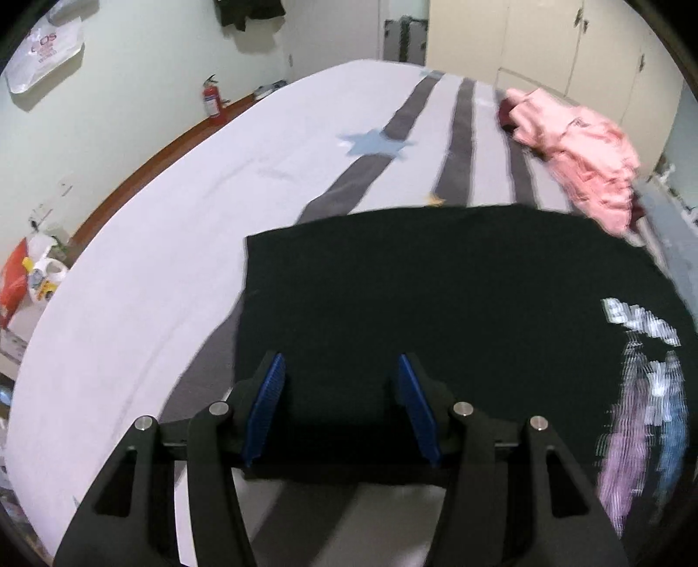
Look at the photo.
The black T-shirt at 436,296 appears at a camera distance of seventeen centimetres.
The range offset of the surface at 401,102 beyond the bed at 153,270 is twenty centimetres.
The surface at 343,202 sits twenty-four centimetres from the camera.
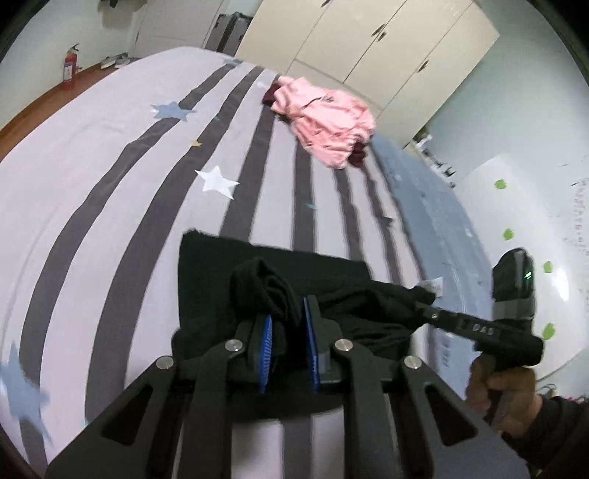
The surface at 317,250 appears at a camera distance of thirty-four centimetres.
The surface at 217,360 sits seven centimetres from the camera.
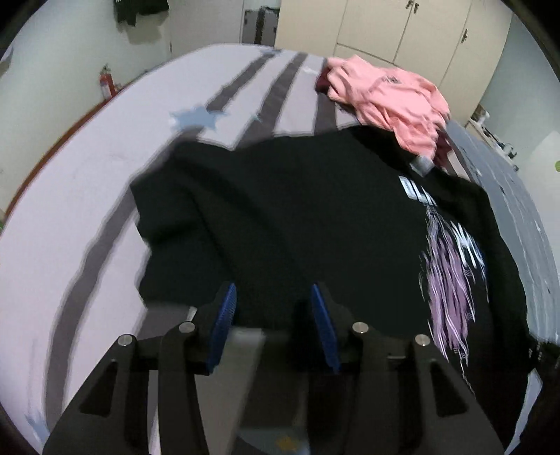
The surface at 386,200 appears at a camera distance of twenty-four centimetres.
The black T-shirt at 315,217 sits twenty-one centimetres from the camera.
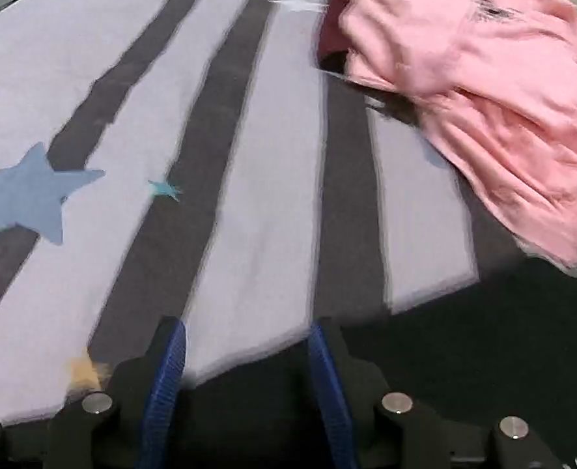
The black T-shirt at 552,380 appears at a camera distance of seventeen centimetres.
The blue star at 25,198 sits twenty-one centimetres from the camera.
